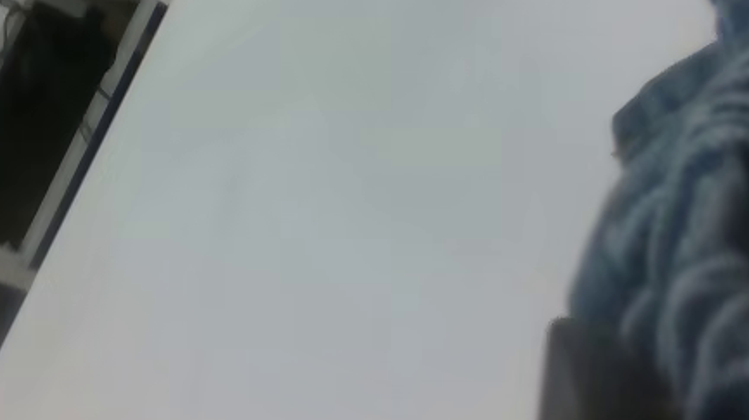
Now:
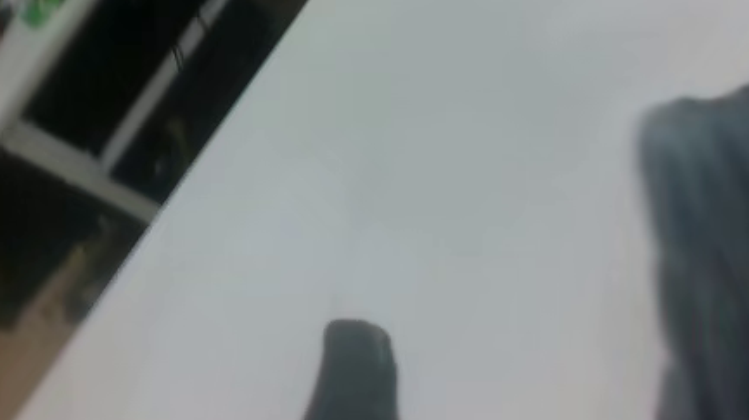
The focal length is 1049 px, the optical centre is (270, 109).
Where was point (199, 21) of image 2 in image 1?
[102, 94]
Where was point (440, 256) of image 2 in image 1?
[300, 257]
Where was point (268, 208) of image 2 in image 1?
[138, 246]
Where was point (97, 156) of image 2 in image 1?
[17, 248]
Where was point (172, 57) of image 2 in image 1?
[78, 134]
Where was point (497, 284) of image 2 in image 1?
[355, 272]
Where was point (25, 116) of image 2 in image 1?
out of view
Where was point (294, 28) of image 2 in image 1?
[148, 59]
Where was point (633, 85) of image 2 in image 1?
[460, 40]
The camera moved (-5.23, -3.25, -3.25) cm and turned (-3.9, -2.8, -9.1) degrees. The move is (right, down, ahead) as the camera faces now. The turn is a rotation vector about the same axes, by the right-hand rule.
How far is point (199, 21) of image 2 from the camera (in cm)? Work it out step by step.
In image 1: (102, 94)
Lens distortion: small
Corrected for the turn = (102, 94) rotated by (3.9, 2.8, 9.1) degrees = (164, 1)
Shift in x = 164 - 199 = -35 px
Pixels from centre = 164 - 270 = -106 px
Depth = (focal length × move right - pixels from centre × move ahead) / shift = (1049 × (-5.23) - (-106) × (-3.25)) / (-35) = (-5486.27 - 344.5) / (-35) = -5830.77 / (-35) = 166.6 cm
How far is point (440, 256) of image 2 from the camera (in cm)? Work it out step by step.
In image 1: (300, 257)
Lens distortion: small
Corrected for the turn = (300, 257) rotated by (3.9, 2.8, 9.1) degrees = (333, 192)
Shift in x = 333 - 440 = -107 px
Pixels from centre = 333 - 270 = 63 px
Depth = (focal length × move right - pixels from centre × move ahead) / shift = (1049 × (-5.23) - 63 × (-3.25)) / (-107) = (-5486.27 - (-204.75)) / (-107) = -5281.52 / (-107) = 49.4 cm
